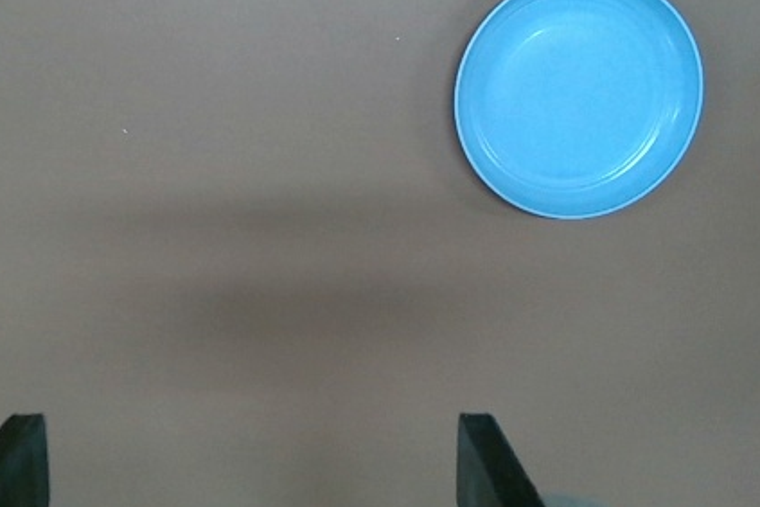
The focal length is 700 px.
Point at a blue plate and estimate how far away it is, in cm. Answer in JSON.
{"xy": [577, 99], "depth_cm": 56.9}
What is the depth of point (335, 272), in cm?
60.1
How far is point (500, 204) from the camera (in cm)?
58.9
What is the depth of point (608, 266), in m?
0.60
